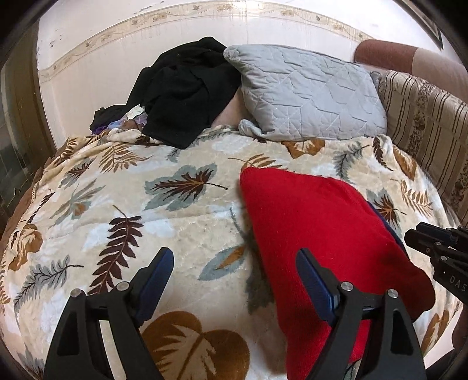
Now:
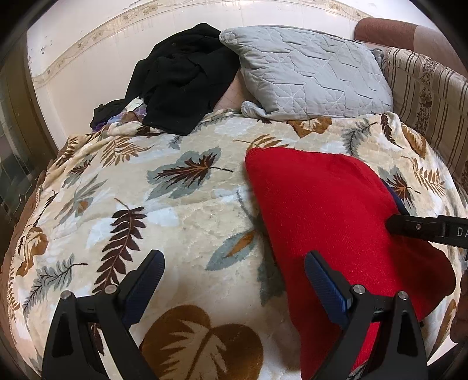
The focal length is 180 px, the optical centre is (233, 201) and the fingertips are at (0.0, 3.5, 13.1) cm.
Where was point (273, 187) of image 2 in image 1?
[265, 206]
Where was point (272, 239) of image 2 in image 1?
[262, 253]
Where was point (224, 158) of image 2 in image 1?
[219, 175]
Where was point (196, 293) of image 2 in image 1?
[188, 300]
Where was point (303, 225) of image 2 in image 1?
[292, 241]
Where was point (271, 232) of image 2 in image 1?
[262, 246]
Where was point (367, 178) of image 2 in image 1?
[354, 200]
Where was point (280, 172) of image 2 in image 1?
[272, 194]
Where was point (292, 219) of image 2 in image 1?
[282, 235]
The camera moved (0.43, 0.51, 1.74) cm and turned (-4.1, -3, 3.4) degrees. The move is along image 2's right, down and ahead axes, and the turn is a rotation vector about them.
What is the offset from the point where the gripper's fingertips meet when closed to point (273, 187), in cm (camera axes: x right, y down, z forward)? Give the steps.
Same point in image 1: (265, 206)
Lens distortion: small
Without the rotation = (265, 206) rotated by (4.1, 3, -3.4) degrees = (275, 191)
Parallax in y = 191 - 187 = 4 px, too small to triangulate
Depth by eye ≈ 18.7 cm
Right of the camera = (x - centre x) * depth / focal length = (273 - 233) * 18.7 / 180 = 4.2 cm
Down from the camera = (y - centre y) * depth / focal length = (187 - 201) * 18.7 / 180 = -1.5 cm
Offset = (right, down, depth) - fingertips = (4.2, -1.5, 18.7) - (0.0, 3.5, 13.1) = (4.2, -5.0, 5.6) cm
Would the fingertips close on that exact spot? no
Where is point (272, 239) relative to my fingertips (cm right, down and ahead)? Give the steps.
Same point in image 1: (262, 253)
Lens distortion: small
Without the rotation = (262, 253) rotated by (4.1, 3, -3.4) degrees = (274, 238)
Parallax in x = 274 - 272 = 2 px, too small to triangulate
Depth by eye ≈ 16.3 cm
Right of the camera ≈ 3.7 cm
Down from the camera ≈ 3.5 cm
Offset = (right, down, depth) - fingertips = (3.7, 3.5, 16.3) - (0.0, 3.5, 13.1) = (3.7, 0.0, 3.2) cm
Would the fingertips close on that exact spot? no
